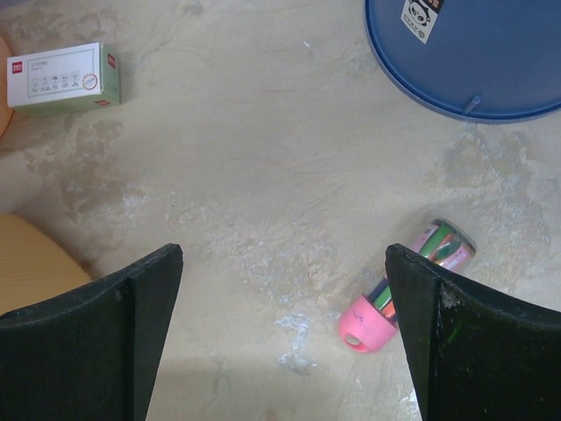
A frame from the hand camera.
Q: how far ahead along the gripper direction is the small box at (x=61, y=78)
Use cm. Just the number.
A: 25.2
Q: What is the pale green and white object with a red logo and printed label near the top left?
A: It is a small cardboard box.
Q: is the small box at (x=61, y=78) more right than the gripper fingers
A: no
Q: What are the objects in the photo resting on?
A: Floor
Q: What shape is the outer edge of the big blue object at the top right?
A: Round
